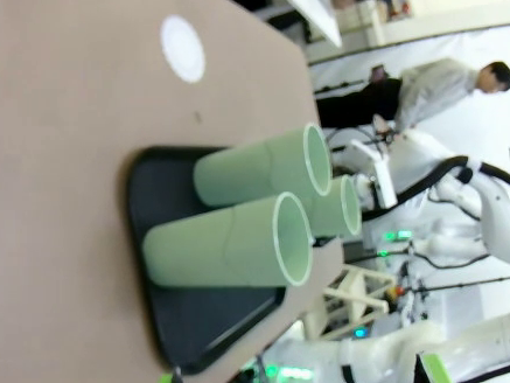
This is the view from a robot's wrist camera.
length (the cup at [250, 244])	17 cm
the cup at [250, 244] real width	7 cm
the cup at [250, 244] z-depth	36 cm
